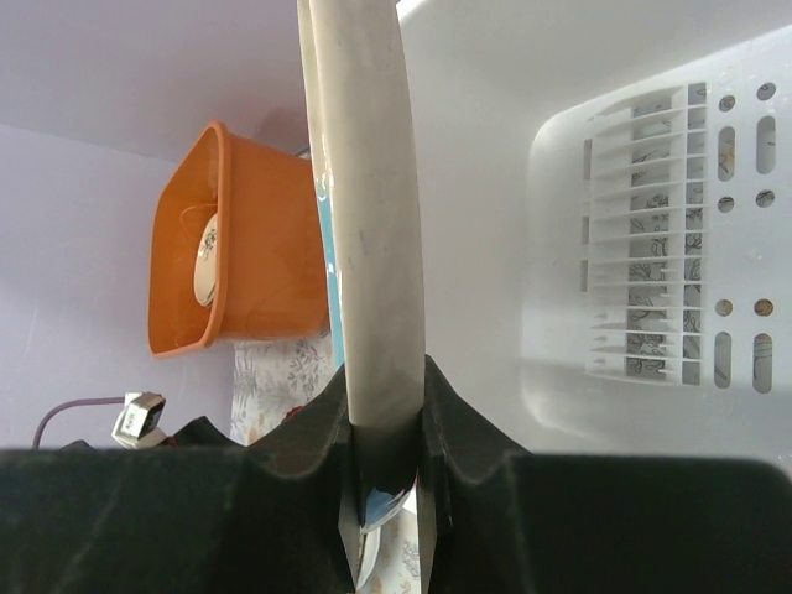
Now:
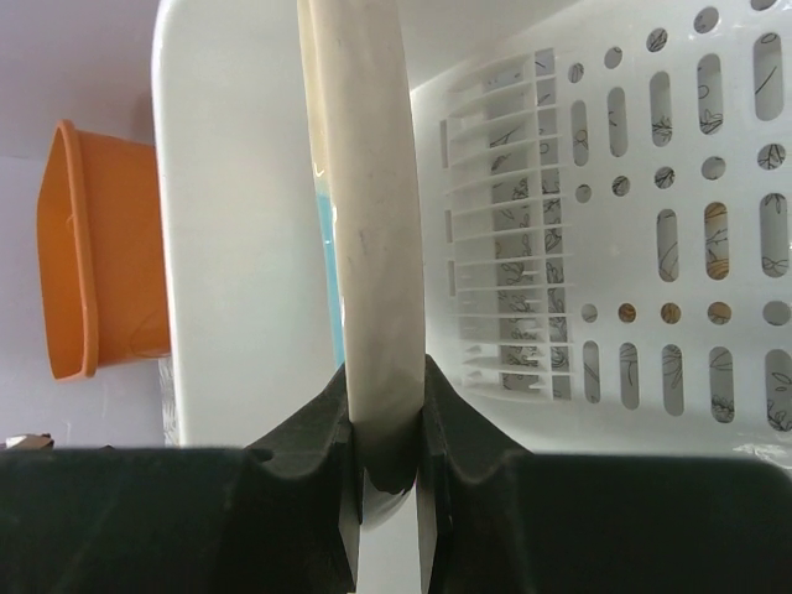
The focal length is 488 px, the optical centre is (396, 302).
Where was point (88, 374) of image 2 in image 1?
[206, 344]
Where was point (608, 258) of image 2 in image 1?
[747, 259]
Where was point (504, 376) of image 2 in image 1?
[633, 361]
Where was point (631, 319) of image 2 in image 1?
[768, 313]
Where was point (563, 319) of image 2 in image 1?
[697, 312]
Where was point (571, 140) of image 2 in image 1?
[716, 159]
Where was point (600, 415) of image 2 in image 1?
[729, 398]
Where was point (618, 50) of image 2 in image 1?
[771, 85]
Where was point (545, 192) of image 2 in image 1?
[688, 202]
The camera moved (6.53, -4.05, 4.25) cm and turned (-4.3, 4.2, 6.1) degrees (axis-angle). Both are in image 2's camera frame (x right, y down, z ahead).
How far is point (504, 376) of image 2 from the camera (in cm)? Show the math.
Match in image 1: (633, 361)
Lens distortion: small
Without the rotation = (633, 361) rotated by (4.3, -4.2, -6.1) degrees = (592, 300)
Disparity in x = 592 - 504 = 88 px
Pixels from centre = 592 - 396 = 196 px
Depth = (focal length · move right - pixels from centre · move ahead) / disparity = (488 · 6.53 - 196 · 4.25) / 88 = (3186.64 - 833) / 88 = 2353.64 / 88 = 26.7 cm
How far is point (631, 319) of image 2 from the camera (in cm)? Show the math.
Match in image 1: (768, 313)
Lens distortion: small
Without the rotation = (768, 313) rotated by (4.3, -4.2, -6.1) degrees = (713, 241)
Disparity in x = 713 - 631 = 82 px
Pixels from centre = 713 - 396 = 317 px
Depth = (focal length · move right - pixels from centre · move ahead) / disparity = (488 · 6.53 - 317 · 4.25) / 82 = (3186.64 - 1347.25) / 82 = 1839.39 / 82 = 22.4 cm
